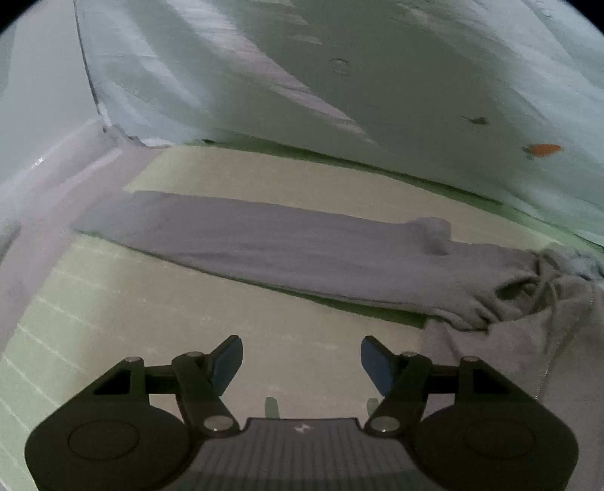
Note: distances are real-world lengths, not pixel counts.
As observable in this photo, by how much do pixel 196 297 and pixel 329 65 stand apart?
0.330 metres

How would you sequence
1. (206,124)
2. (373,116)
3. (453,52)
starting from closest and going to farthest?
(453,52)
(373,116)
(206,124)

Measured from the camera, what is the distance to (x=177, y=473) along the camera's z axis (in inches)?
1.58

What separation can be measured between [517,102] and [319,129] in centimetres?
30.5

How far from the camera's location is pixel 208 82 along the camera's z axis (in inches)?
13.49

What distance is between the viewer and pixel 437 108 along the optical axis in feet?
1.013

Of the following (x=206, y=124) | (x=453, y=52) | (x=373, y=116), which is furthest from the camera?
(x=206, y=124)

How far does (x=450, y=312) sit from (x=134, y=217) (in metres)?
0.425

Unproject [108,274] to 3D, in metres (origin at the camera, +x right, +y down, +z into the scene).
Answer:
(-0.238, 0.005, 0.284)

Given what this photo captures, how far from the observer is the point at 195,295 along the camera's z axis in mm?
274

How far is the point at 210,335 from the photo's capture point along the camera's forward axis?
0.809ft

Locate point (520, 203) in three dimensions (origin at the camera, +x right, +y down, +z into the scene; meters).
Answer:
(0.410, -0.127, 0.403)

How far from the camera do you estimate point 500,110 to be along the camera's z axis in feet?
0.865

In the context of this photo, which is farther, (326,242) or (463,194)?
(463,194)

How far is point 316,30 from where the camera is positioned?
0.247 metres

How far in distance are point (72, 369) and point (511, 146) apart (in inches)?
24.68

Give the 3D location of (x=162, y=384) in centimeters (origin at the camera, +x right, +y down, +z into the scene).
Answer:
(-4.8, 3.9, 8.1)

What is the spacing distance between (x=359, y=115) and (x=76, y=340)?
1.531 ft

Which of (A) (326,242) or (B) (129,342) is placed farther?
(A) (326,242)

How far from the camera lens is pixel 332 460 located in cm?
4.8

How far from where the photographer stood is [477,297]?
0.264 m

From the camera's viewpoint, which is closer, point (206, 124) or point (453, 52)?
point (453, 52)

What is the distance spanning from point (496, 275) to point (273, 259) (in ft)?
0.870
